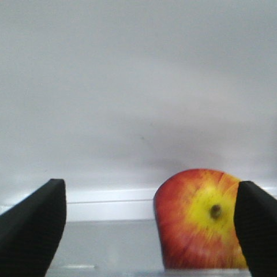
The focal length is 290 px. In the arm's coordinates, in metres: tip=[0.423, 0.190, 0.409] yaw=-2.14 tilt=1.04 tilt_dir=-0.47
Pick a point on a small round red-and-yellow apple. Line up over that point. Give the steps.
Small round red-and-yellow apple: pixel (199, 222)
Where the gripper would land: (169, 244)
Error right in the picture ~ 0.018 m
Error up in the picture ~ 0.010 m
Picture right, in the arm's axes = (cos(yaw), sin(yaw)) = (cos(-2.14), sin(-2.14)) = (-0.539, -0.842)
Picture up, in the arm's axes = (-sin(yaw), cos(yaw)) = (0.842, -0.539)
Move = error right * picture right + error up * picture up = 0.018 * (-0.539, -0.842) + 0.010 * (0.842, -0.539) = (-0.001, -0.021) m
Target = tip + move = (0.423, 0.190) + (-0.001, -0.021) = (0.422, 0.169) m
Distance to move = sqrt((-0.001)**2 + (-0.021)**2) = 0.021 m
Lined up before the move (within 0.02 m)? 0.021 >= 0.02, so no
